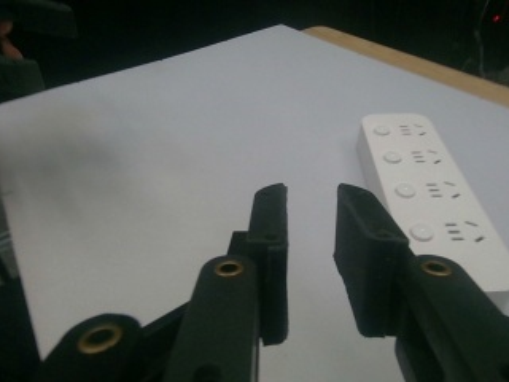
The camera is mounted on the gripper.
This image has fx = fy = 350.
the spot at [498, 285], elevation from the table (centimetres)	3
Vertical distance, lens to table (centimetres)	21
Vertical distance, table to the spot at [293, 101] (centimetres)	0
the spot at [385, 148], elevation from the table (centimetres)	3
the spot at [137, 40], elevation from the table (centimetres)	2
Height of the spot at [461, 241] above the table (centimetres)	3
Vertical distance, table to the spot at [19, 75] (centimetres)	12
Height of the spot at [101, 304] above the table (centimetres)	0
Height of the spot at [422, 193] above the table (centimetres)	3
